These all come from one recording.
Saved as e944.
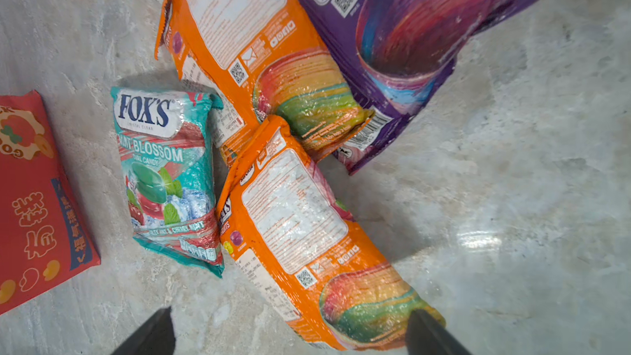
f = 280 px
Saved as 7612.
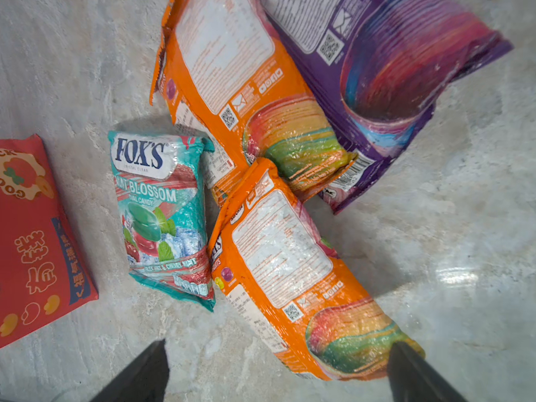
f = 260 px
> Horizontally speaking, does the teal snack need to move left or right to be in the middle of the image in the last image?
right
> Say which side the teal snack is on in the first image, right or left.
left
